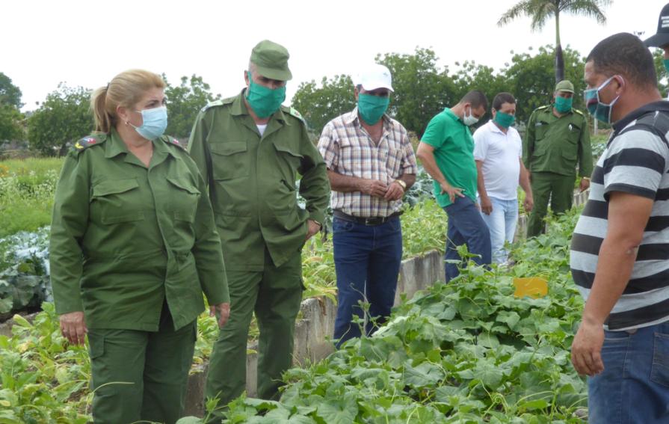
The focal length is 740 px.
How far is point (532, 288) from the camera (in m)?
4.520
